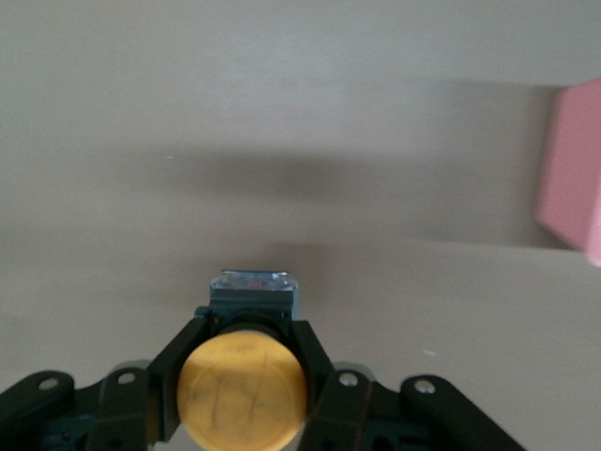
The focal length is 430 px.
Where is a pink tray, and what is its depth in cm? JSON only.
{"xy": [584, 207], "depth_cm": 24.4}
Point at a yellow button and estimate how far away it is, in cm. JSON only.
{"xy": [240, 383], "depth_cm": 12.2}
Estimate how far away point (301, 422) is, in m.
0.09
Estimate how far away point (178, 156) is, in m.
0.30
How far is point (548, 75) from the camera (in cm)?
28.5
